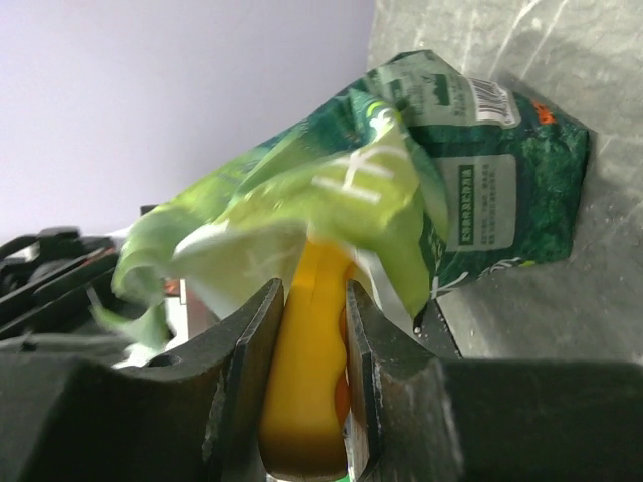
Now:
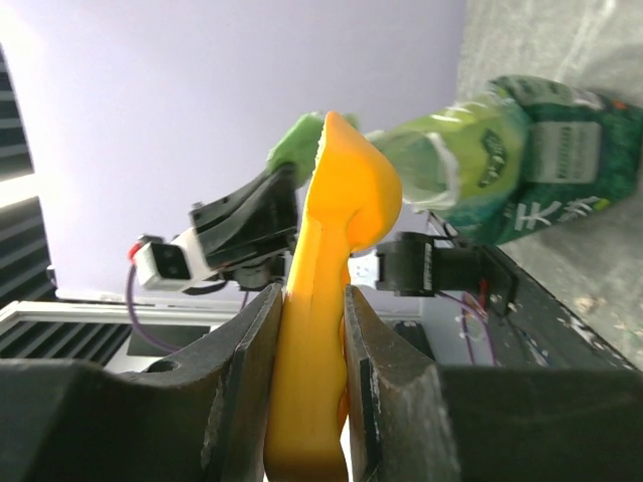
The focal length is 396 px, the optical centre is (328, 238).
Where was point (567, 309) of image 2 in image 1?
hidden
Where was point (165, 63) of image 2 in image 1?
out of view
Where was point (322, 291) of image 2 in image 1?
moved
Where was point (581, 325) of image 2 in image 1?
hidden
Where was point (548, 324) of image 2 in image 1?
hidden
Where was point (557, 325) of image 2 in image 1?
hidden
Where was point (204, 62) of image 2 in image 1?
out of view
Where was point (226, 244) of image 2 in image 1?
out of view
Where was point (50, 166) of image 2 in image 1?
out of view
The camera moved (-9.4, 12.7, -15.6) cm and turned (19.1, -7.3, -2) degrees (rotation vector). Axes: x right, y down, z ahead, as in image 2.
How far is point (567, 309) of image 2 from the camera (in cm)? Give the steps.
In image 1: hidden, so can't triangulate
Depth by eye ≈ 37.1 cm
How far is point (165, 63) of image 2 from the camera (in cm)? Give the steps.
In image 1: out of view, so can't triangulate
Depth by eye ≈ 74.6 cm
